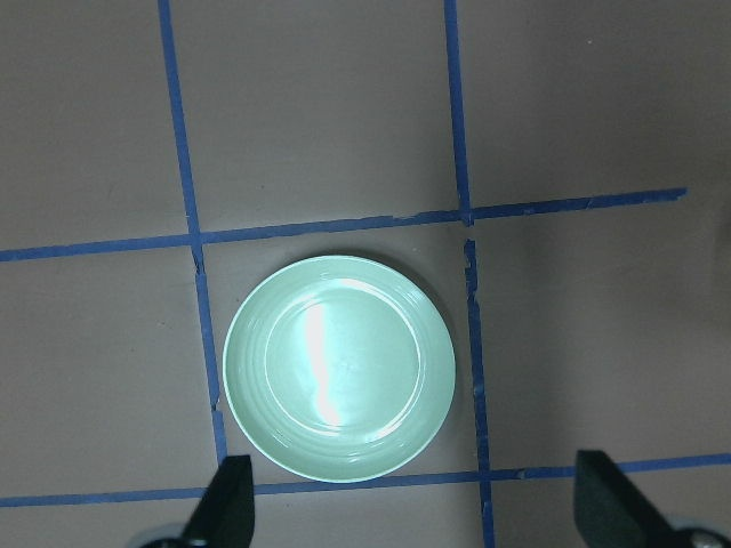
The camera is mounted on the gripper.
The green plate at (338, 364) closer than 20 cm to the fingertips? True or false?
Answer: False.
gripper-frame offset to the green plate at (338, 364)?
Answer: Left: 4.2 cm, down: 5.9 cm, forward: 31.5 cm.
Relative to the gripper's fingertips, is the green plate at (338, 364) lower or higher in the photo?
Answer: Higher.
